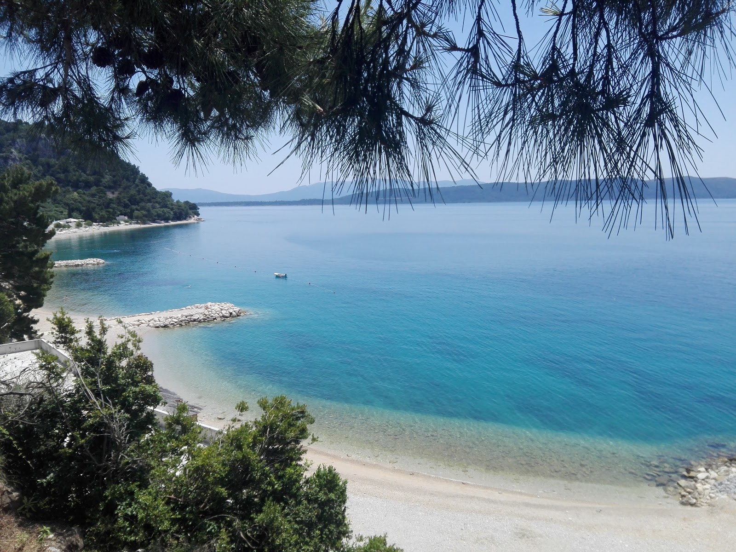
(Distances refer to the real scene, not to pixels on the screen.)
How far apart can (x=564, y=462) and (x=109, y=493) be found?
34.2 feet

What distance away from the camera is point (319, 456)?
1127 cm

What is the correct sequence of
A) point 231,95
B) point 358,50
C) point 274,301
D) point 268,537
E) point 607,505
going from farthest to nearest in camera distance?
point 274,301
point 607,505
point 268,537
point 231,95
point 358,50

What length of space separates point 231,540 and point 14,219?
11799 millimetres

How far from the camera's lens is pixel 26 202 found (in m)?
12.4

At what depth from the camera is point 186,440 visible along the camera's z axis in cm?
465

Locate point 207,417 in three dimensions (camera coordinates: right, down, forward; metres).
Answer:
(-4.25, 3.74, 12.73)

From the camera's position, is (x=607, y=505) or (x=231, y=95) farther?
(x=607, y=505)

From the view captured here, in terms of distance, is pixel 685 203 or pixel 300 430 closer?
pixel 685 203

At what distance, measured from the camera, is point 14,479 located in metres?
4.28

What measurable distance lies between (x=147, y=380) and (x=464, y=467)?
8354 mm

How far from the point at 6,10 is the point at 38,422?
349 cm

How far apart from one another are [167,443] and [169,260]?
41.1 meters

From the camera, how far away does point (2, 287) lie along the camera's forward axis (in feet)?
42.0

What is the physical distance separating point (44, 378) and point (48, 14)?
3.47 metres

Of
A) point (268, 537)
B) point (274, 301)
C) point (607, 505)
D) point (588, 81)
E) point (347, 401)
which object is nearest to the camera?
point (588, 81)

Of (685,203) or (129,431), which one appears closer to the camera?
(685,203)

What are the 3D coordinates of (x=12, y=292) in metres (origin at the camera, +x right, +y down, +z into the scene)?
(-9.63, 0.44, 13.03)

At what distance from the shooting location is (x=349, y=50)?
1.73 m

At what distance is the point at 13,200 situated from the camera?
483 inches

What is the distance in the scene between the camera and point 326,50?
190 cm

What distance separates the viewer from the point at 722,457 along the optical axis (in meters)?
11.5

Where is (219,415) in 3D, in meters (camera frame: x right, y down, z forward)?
(-3.99, 3.74, 12.91)
